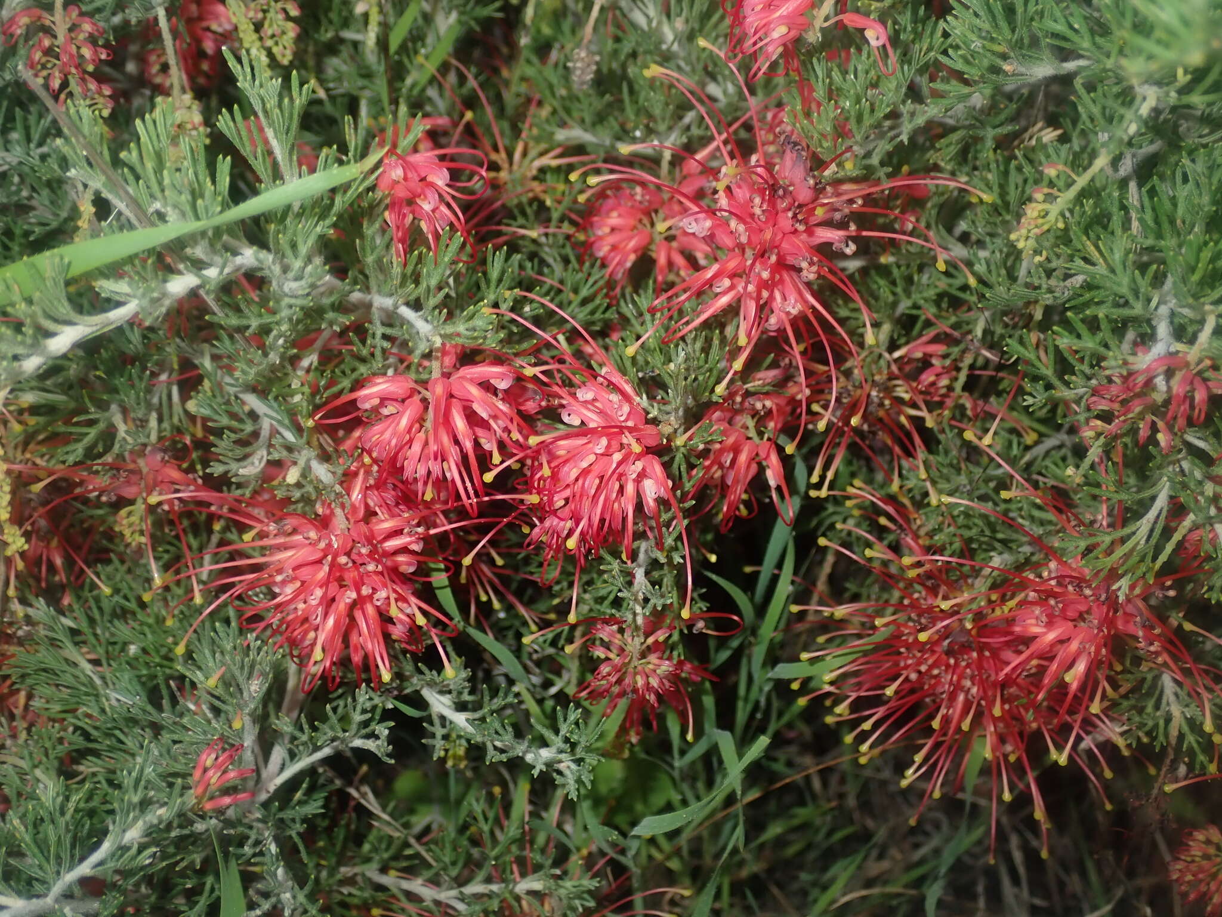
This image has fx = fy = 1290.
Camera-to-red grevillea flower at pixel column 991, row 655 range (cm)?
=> 28.2 cm
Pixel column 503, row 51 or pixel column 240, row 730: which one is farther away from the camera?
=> pixel column 503, row 51
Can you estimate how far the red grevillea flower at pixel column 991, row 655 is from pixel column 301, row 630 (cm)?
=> 14.8 cm
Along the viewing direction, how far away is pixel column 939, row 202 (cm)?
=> 27.8 cm
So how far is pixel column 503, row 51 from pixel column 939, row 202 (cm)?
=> 11.8 cm
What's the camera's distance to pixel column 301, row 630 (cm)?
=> 26.2 cm
